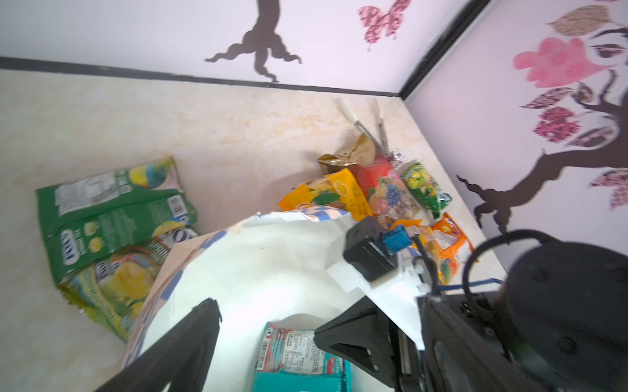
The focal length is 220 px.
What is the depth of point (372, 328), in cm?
18.4
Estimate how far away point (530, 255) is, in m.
0.116
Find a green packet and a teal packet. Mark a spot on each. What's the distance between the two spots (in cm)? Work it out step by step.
Green packet: at (103, 213), depth: about 30.9 cm
Teal packet: at (295, 366), depth: about 30.8 cm
Gap across the image: about 33.8 cm
Depth gap = 30.9 - 30.8 = 0.1 cm
Straight-line distance = sqrt(gap across the image^2 + depth gap^2) = sqrt(33.8^2 + 0.1^2) = 33.8 cm
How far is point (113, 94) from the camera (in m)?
0.424
